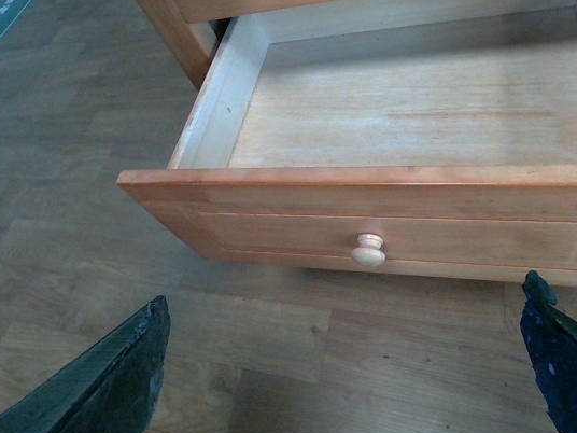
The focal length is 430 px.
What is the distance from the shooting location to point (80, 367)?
75 mm

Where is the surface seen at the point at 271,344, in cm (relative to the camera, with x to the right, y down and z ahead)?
(-2.5, 19.7, 66.7)

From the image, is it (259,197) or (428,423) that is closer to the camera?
(259,197)

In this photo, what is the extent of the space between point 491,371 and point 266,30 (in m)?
0.517

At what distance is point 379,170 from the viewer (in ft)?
0.848

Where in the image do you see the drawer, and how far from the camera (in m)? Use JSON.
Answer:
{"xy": [388, 176], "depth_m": 0.254}

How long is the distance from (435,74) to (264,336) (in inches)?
17.96

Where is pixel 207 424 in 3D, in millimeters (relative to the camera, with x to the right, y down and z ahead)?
(-120, 308, 637)

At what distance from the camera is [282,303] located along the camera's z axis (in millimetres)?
695

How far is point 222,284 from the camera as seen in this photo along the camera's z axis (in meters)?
0.750

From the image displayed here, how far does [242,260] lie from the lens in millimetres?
429

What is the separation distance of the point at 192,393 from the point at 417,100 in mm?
539

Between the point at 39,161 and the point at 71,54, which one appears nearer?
the point at 39,161

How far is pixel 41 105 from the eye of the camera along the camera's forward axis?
4.192 feet

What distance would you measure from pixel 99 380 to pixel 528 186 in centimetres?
22.9

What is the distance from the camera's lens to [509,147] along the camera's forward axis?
1.180 feet

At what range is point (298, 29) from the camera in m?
0.505

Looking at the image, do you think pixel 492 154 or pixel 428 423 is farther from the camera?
pixel 428 423
